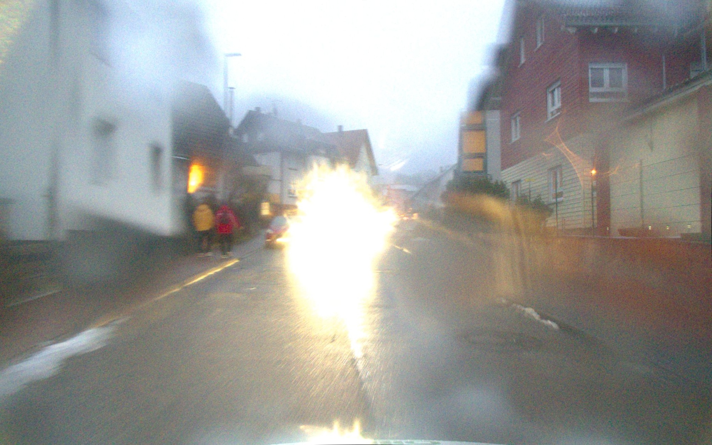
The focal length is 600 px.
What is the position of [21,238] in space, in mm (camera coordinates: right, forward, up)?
(-6429, 11305, -353)

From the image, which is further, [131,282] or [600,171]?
[600,171]

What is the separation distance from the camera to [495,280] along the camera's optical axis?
13.6 m

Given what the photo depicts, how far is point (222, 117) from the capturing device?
36.0 meters

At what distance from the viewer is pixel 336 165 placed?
71.1m

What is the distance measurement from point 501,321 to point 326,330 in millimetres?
2803

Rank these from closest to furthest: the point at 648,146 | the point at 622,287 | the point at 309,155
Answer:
1. the point at 622,287
2. the point at 648,146
3. the point at 309,155

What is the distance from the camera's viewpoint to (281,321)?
28.3ft

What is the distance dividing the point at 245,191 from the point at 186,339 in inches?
963

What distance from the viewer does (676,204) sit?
13099 mm

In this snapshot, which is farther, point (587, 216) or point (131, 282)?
point (587, 216)

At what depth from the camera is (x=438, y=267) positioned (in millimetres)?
17845

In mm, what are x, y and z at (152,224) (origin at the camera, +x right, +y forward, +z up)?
(-5510, 15764, -153)

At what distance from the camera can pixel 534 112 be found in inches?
889

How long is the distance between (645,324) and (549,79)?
46.7 ft

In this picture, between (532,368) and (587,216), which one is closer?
(532,368)

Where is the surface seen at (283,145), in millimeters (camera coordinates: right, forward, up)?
(-8067, 61860, 7247)

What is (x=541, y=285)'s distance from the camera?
12641 millimetres

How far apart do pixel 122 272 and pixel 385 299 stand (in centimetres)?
638

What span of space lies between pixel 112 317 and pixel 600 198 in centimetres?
1289

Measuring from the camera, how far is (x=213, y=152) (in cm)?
3258

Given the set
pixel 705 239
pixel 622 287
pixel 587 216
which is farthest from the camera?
pixel 587 216

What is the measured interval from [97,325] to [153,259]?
820cm
